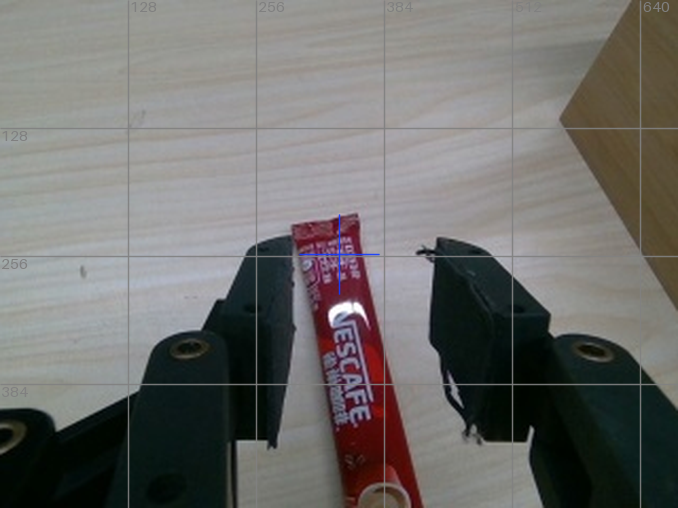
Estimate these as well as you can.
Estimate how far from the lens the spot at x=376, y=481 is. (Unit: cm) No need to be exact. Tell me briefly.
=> 13 cm.
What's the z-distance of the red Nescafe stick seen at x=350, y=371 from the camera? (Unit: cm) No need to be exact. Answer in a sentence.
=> I'd say 15 cm.
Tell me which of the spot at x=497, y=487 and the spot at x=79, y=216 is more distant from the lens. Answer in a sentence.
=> The spot at x=79, y=216 is more distant.
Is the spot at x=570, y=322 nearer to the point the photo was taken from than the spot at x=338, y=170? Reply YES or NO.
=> YES
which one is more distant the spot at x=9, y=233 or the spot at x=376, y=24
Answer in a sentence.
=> That's the spot at x=376, y=24.
